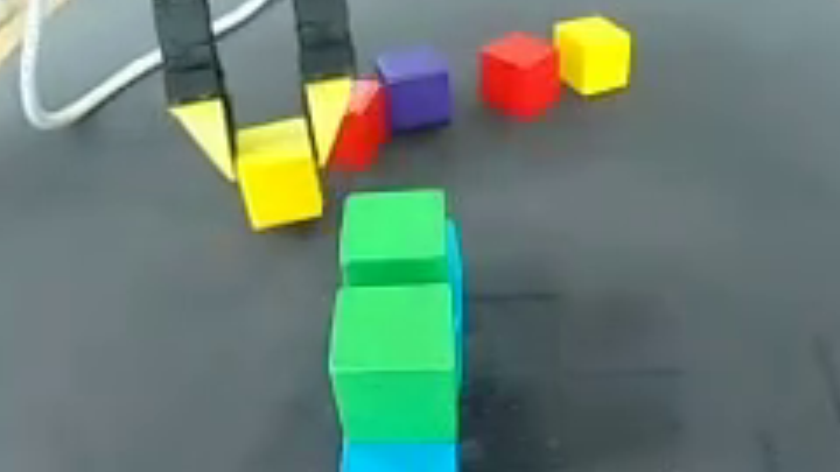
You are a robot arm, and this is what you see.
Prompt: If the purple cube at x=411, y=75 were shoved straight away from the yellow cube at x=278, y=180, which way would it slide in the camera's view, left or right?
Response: Right

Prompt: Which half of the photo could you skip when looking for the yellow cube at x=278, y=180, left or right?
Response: Right

